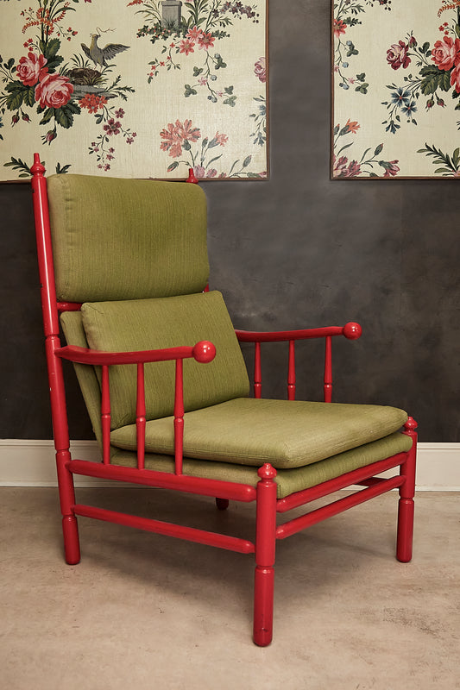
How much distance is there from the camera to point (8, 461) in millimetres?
2838

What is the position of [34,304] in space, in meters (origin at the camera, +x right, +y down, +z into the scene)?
(-0.78, -0.16, 2.79)

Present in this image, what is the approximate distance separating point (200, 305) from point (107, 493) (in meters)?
0.94

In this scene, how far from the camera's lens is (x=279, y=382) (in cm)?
274

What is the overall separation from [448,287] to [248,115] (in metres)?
1.00

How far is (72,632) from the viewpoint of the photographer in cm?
161

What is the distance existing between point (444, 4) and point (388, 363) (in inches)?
52.6

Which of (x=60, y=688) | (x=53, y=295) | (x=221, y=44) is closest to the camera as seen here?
(x=60, y=688)

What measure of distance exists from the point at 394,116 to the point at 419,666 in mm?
1912

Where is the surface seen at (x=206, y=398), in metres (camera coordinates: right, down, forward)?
(-0.07, 0.16, 2.10)

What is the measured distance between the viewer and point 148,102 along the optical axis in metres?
2.64

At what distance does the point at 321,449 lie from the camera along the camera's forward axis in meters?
1.61

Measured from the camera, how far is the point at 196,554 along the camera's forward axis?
2078 mm

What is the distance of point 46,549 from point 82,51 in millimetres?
1808

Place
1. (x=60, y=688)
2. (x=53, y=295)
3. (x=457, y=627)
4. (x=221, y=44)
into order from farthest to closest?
(x=221, y=44) → (x=53, y=295) → (x=457, y=627) → (x=60, y=688)

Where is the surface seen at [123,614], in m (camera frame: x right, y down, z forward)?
(-0.26, 0.66, 1.70)

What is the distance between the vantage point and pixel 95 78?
2645 mm

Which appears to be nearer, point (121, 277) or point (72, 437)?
point (121, 277)

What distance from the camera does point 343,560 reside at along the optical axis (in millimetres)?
2027

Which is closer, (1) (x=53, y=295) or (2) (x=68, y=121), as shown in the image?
(1) (x=53, y=295)

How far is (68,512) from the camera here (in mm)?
1958

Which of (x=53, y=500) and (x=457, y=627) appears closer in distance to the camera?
(x=457, y=627)

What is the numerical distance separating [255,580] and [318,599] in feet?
1.03
